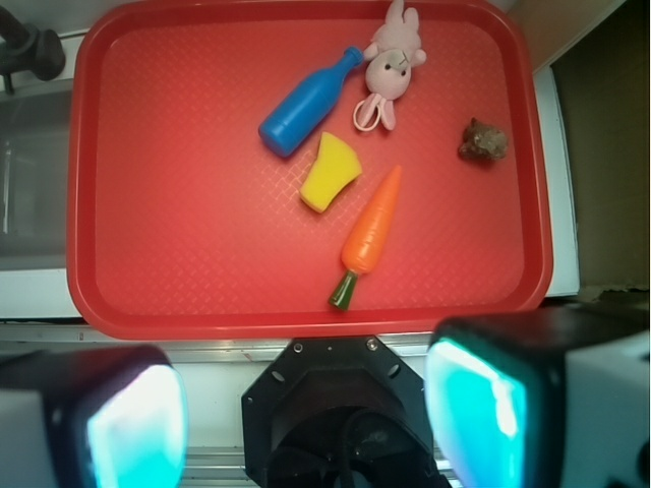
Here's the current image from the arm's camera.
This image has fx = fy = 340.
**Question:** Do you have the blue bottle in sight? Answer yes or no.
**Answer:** yes

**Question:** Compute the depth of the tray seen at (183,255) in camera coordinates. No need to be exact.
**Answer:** 0.28 m

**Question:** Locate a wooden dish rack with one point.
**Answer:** I can't find the wooden dish rack in this picture.

